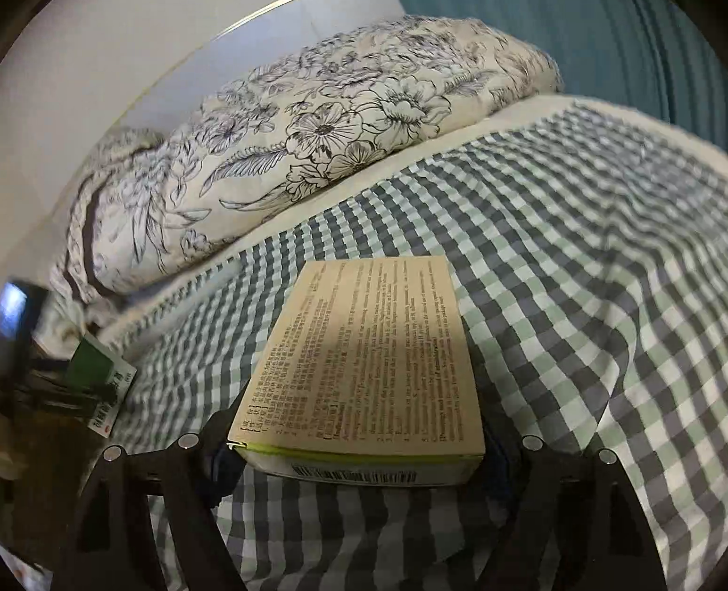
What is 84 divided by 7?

84 divided by 7 is 12.

how far past point (x=368, y=543) is the flowered pillow at (x=314, y=131), depth-wise
I need it in inches.

10.1 inches behind.

Given point (x=531, y=147) and point (x=595, y=203), return the one closer to the camera.

Point (x=595, y=203) is closest.

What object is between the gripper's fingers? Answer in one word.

Box

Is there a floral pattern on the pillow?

Yes, the pillow has a pattern of flowers and leaves.

I want to know how far the tan box at (x=365, y=361) is from the camera. I need it in inches.

Somewhere near 4.0 inches.

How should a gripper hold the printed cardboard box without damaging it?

Grip its sides gently, without crushing it.

